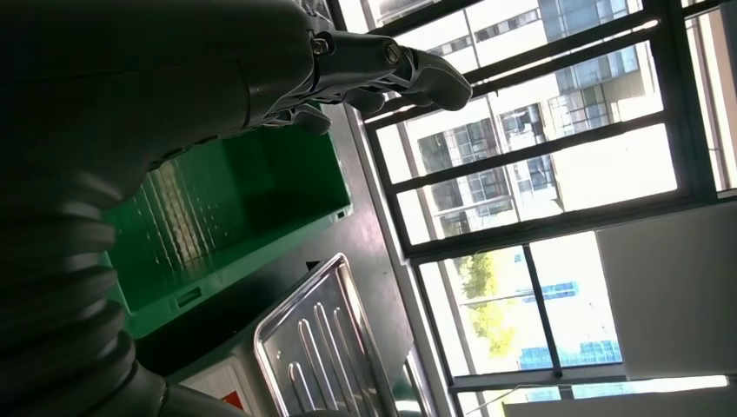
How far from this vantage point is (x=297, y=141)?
0.551 metres

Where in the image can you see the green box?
[217, 209]

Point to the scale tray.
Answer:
[322,340]
